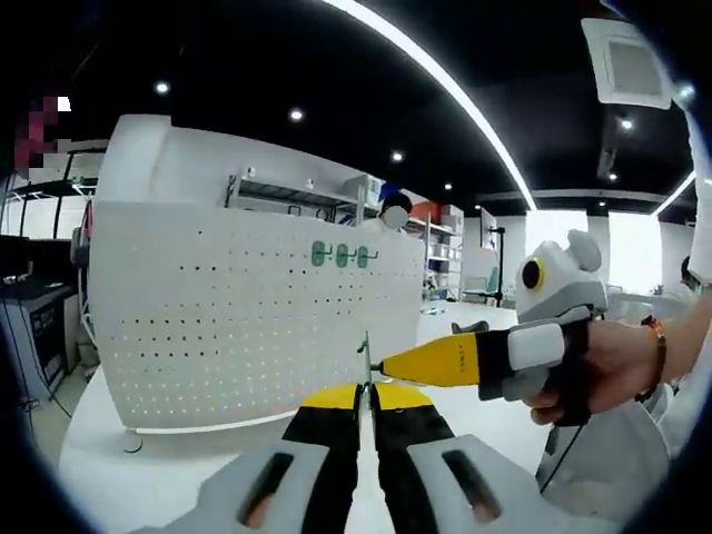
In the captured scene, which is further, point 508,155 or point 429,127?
point 429,127

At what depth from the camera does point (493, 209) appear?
5160mm

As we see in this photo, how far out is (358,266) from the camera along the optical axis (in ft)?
1.544

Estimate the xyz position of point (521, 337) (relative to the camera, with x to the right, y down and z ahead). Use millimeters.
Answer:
(78, 32, 93)

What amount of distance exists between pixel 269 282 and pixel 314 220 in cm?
13.0

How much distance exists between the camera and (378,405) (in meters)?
0.084

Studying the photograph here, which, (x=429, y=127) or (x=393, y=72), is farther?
(x=429, y=127)

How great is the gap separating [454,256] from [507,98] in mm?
3477

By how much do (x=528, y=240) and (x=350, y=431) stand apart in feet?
20.060

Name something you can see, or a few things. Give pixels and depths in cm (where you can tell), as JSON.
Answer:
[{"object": "metal hook", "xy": [368, 364]}, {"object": "pegboard", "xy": [256, 324], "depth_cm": 34.2}]

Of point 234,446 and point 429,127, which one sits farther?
point 429,127

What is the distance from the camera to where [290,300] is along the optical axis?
38.1cm

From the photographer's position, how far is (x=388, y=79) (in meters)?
1.866

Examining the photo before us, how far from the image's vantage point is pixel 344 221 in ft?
11.349

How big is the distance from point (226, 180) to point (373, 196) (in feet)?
6.312

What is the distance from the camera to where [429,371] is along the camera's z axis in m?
0.100

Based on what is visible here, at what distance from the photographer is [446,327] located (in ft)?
3.796

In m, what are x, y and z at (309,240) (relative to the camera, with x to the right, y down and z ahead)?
(-0.089, -0.054, 0.395)
